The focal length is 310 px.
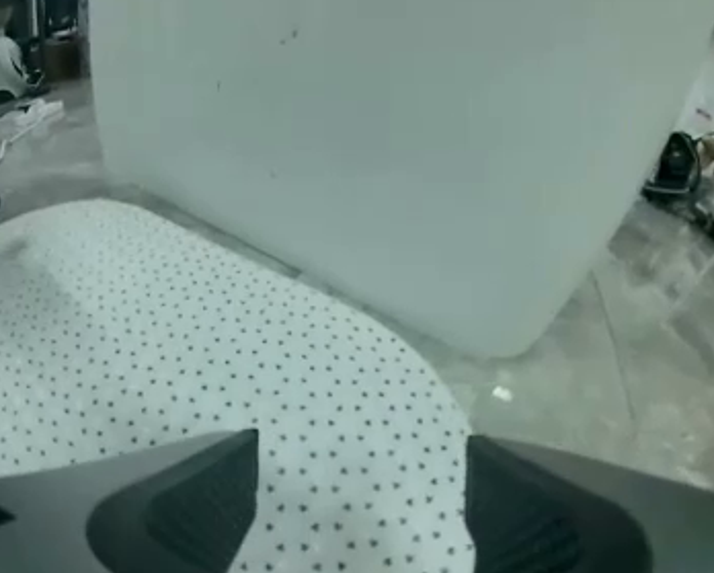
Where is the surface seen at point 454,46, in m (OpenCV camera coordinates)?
(0.067, -0.167, 0.176)

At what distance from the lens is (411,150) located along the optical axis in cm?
23.4

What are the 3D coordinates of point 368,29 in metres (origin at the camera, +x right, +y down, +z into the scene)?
(0.008, -0.195, 0.194)

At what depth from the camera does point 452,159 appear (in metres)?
0.22

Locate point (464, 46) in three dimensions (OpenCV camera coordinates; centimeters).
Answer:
(7.4, -16.5, 17.3)

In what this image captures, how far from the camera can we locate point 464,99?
193mm

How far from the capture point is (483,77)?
0.18 meters

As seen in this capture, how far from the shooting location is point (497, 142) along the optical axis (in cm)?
20.0

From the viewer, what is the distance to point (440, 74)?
0.19 metres

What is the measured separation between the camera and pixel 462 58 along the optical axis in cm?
17.9

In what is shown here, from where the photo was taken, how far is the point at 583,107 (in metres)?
0.16

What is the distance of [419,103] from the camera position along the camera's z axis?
21.0cm
